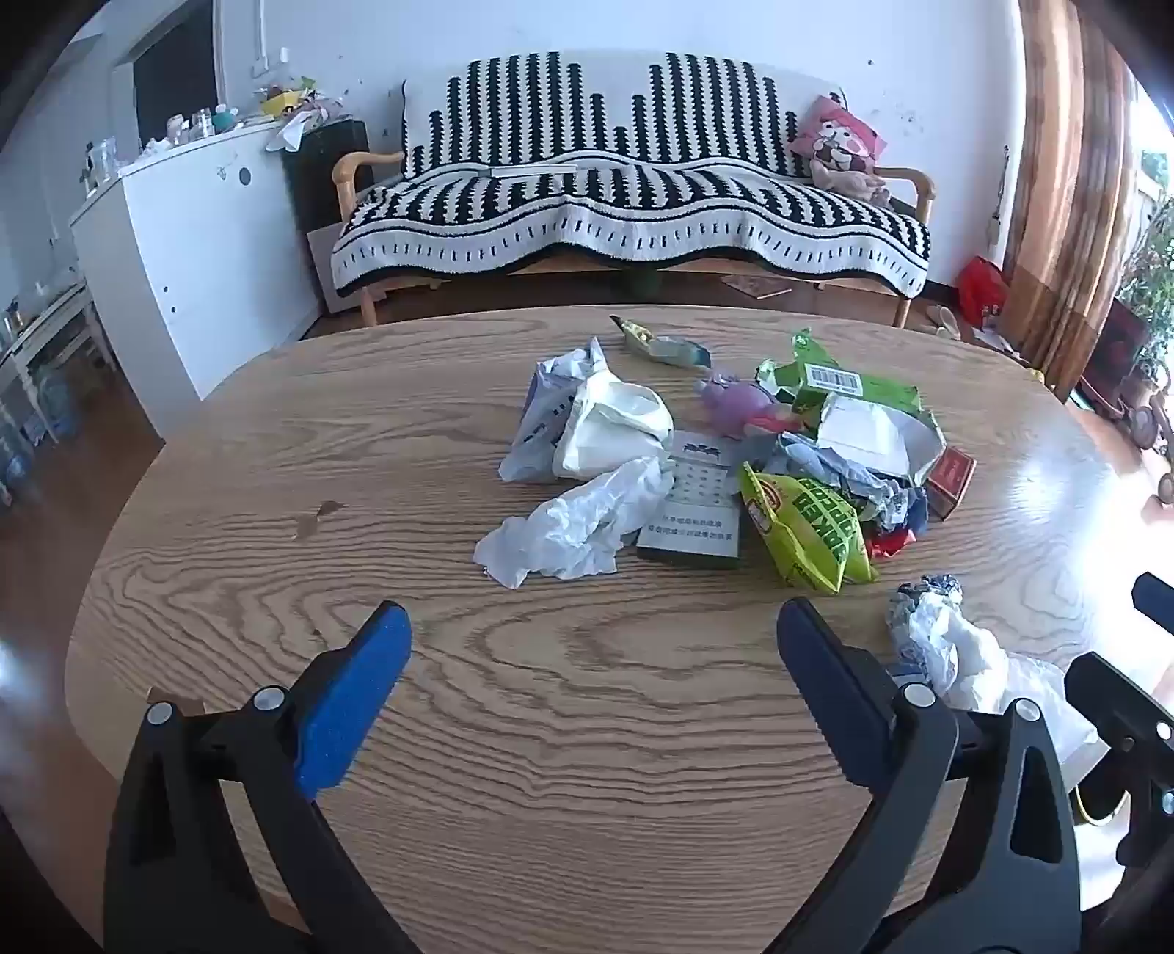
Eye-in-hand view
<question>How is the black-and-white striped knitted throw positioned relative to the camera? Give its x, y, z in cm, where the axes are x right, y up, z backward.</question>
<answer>33.4, 82.2, -99.7</answer>
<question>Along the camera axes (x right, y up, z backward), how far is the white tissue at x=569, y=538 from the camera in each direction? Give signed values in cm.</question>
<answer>-1.0, -3.0, -21.7</answer>
